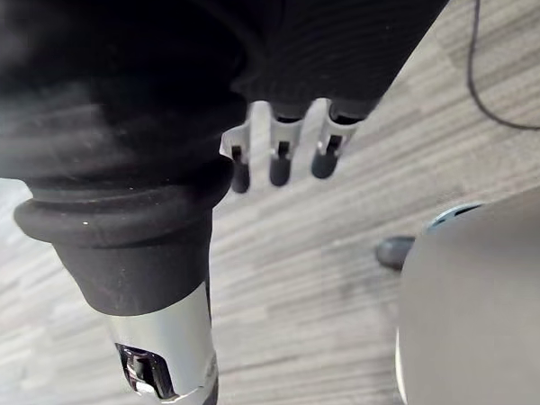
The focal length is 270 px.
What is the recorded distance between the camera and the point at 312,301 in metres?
0.600

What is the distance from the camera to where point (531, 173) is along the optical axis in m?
0.488

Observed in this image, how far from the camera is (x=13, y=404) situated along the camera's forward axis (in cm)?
102.2

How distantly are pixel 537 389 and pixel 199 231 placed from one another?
14.5 cm

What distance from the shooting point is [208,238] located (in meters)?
0.070

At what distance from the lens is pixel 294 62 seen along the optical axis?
78mm

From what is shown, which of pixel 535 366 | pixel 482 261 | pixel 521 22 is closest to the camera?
pixel 535 366

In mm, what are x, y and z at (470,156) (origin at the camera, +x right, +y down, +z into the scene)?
(371, -85, 529)

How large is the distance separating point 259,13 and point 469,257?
153mm

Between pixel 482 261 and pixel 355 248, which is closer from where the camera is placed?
pixel 482 261

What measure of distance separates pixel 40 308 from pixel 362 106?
1.413m

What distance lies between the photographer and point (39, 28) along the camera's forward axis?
0.119 ft

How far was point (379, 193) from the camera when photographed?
1.909ft

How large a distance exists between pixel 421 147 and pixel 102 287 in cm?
62.3

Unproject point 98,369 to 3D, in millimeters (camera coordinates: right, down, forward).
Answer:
(-566, 551, 843)

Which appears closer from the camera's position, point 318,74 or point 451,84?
point 318,74

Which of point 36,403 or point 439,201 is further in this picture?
point 36,403

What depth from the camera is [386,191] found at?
57.7cm

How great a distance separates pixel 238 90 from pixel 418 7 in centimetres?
4.6

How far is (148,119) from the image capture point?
0.045 metres

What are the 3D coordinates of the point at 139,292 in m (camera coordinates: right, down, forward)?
(-0.029, 0.020, 0.058)

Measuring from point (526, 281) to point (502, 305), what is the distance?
0.047 ft

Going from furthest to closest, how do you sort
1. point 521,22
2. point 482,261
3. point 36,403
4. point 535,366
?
point 36,403 > point 521,22 > point 482,261 > point 535,366
